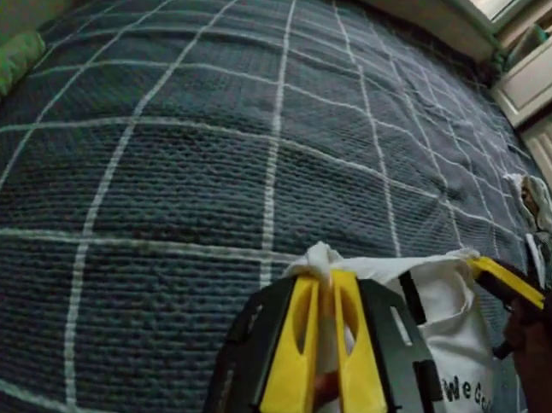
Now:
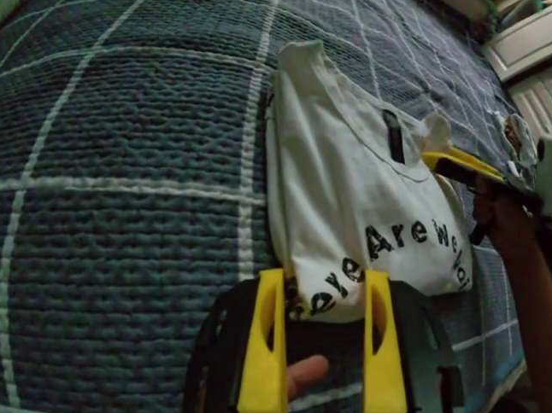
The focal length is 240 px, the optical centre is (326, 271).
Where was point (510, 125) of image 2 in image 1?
[527, 187]
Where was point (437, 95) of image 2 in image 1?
[453, 191]
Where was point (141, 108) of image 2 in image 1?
[159, 340]
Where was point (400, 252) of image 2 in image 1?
out of view
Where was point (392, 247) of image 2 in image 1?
out of view
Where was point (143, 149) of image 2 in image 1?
[175, 391]
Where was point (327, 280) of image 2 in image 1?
out of view
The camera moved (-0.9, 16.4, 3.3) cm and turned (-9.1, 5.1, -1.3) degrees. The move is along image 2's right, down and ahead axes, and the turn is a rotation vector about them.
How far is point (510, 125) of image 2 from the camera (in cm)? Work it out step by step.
In image 1: (527, 187)
Lens distortion: too large to triangulate
Depth by eye ≈ 68.5 cm
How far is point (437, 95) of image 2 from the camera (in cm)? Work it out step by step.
In image 1: (453, 191)
Lens distortion: too large to triangulate
Depth by eye ≈ 44.4 cm
